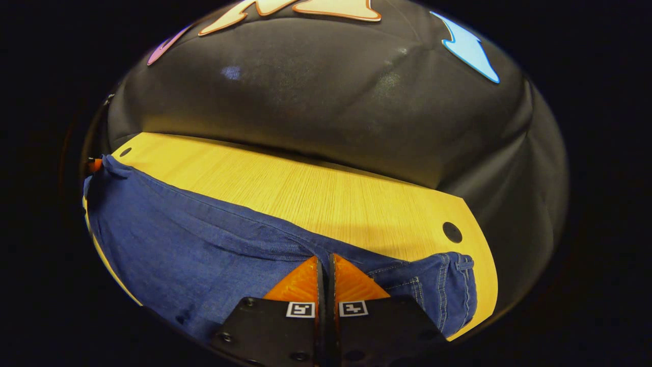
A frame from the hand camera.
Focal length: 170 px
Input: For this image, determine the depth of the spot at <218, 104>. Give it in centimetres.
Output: 20.1 cm
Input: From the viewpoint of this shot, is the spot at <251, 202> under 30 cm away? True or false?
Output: true
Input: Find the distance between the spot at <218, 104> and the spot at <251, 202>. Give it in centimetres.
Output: 20.8 cm
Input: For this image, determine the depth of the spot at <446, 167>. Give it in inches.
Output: 11.0 in
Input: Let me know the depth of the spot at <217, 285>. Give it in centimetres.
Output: 9.6 cm
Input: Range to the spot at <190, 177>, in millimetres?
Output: 189 mm
